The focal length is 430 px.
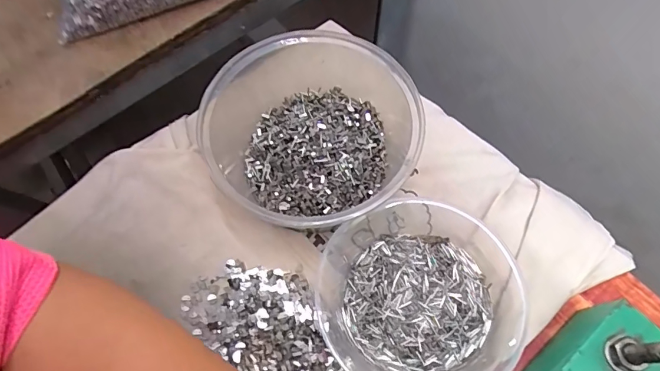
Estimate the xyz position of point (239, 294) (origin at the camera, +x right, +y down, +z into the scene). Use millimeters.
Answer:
(-63, 76, 296)

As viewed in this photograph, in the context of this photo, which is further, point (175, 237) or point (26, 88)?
point (26, 88)

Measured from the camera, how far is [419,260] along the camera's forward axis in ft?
0.952

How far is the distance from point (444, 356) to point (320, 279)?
9.5 centimetres

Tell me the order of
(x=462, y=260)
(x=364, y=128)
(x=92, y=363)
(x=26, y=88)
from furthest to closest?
(x=26, y=88), (x=364, y=128), (x=462, y=260), (x=92, y=363)

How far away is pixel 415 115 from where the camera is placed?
0.907 feet

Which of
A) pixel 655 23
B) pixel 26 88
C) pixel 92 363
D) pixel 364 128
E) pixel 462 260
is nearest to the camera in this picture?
pixel 92 363

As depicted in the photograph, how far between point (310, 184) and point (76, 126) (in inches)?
8.73

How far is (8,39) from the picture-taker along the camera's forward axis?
39.0cm

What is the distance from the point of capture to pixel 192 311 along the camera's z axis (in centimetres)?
29.4

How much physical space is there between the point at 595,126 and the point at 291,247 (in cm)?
39.8

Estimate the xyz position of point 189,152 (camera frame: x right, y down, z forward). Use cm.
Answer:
(-11.1, -2.6, 33.9)

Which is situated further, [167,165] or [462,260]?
[167,165]

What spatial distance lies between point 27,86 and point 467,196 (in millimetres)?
369

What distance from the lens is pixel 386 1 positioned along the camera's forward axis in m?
0.543

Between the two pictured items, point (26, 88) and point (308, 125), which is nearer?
point (308, 125)

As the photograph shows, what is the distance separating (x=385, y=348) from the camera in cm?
26.4

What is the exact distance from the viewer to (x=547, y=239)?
30.4 centimetres

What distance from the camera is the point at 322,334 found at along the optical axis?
0.920 feet

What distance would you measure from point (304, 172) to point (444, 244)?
109mm

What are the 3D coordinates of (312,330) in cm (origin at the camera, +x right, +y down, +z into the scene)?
(-1.2, 9.6, 28.2)

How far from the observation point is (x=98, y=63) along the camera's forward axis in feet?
1.193

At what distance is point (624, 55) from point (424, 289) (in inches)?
14.64
